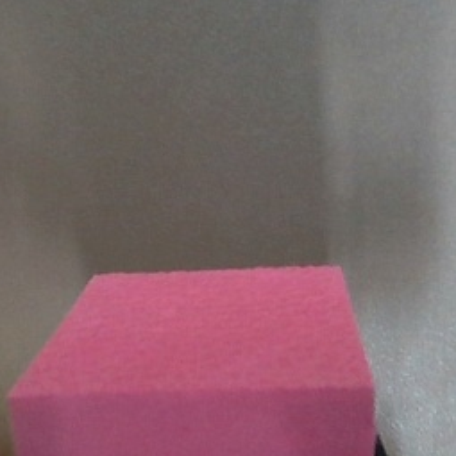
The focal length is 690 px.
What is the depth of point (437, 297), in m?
0.192
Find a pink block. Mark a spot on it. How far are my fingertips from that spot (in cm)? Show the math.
Where the fingertips would meet: pixel (216, 424), depth ≈ 16.4 cm
Pink block: pixel (192, 419), depth ≈ 10.5 cm
Ahead = object depth - fingertip depth = 10.5 - 16.4 = -5.9 cm
Right of the fingertips ≈ 0.0 cm
Down from the fingertips ≈ -2.2 cm
Distance = √(ahead² + right² + down²) = √((-5.9)² + 0.0² + (-2.2)²) = 6.3 cm
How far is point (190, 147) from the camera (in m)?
0.194
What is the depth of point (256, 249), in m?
0.195
